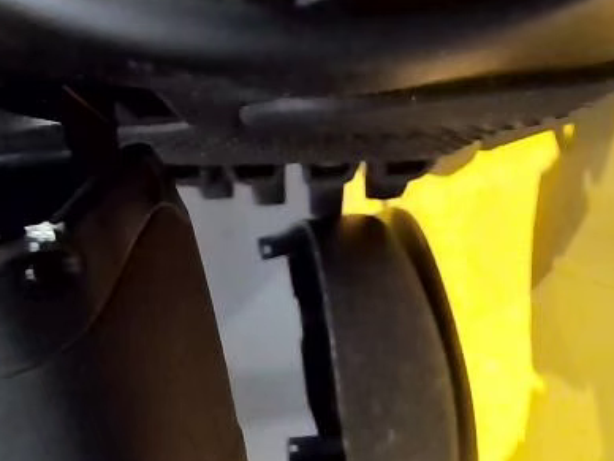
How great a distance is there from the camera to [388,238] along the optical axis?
0.536ft

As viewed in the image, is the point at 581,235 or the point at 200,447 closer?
the point at 200,447

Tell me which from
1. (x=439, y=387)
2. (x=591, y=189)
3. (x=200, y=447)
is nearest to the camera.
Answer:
(x=200, y=447)

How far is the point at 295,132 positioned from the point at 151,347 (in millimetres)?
36

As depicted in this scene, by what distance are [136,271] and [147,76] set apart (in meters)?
0.024

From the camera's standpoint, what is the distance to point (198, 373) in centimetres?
7.6

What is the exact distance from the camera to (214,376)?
83 mm

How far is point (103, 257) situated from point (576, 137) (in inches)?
3.88

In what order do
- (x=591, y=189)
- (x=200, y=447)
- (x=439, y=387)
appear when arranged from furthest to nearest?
1. (x=439, y=387)
2. (x=591, y=189)
3. (x=200, y=447)

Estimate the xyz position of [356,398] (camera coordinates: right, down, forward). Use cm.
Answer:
(1.4, 5.1, 14.7)

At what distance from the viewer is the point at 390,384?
150mm

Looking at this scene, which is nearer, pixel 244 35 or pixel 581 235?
pixel 244 35

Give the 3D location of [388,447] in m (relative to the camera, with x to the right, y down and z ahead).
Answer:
(0.024, 0.066, 0.150)

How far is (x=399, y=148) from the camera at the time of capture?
77 millimetres

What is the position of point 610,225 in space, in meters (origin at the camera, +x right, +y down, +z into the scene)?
(0.059, -0.001, 0.103)

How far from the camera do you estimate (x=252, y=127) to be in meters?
0.068

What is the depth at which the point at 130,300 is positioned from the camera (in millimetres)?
58

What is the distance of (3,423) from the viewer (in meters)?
0.047

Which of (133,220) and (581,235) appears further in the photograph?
(581,235)

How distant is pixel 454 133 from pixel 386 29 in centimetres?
2.4

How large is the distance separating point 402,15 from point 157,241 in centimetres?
4.3

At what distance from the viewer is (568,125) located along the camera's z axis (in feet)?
0.358

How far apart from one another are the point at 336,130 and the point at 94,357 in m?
0.043
